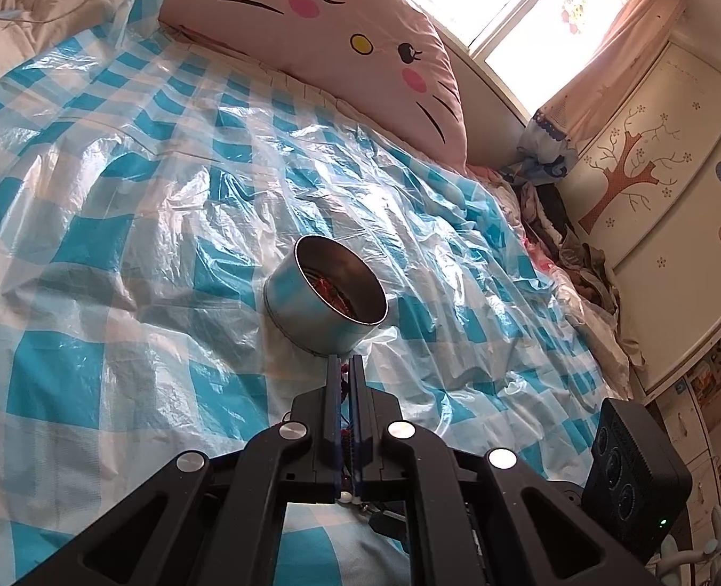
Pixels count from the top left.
Let me know the depth of pixel (606, 410).
A. 25 centimetres B. 46 centimetres C. 7 centimetres D. 13 centimetres
Answer: D
What depth does the camera see pixel (233, 262) at?
A. 116 centimetres B. 70 centimetres C. 25 centimetres D. 42 centimetres
Answer: C
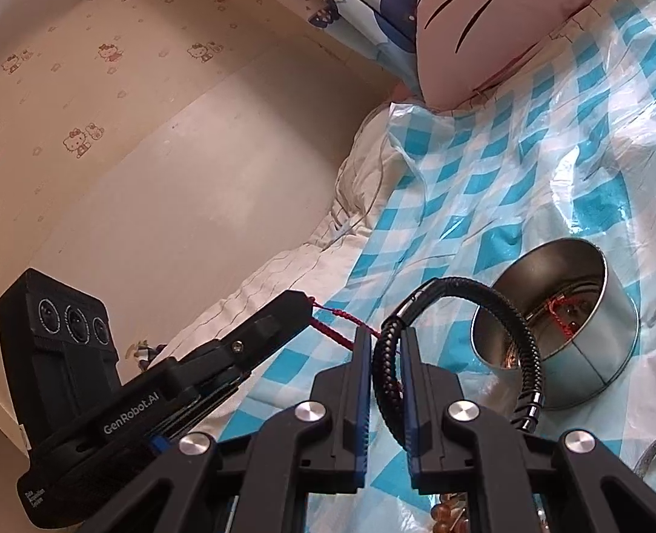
Let me know the depth of pixel (460, 415).
A. 4 centimetres B. 7 centimetres
Answer: B
What depth does the camera see pixel (360, 211) at?
A. 85 centimetres B. 40 centimetres
Answer: A
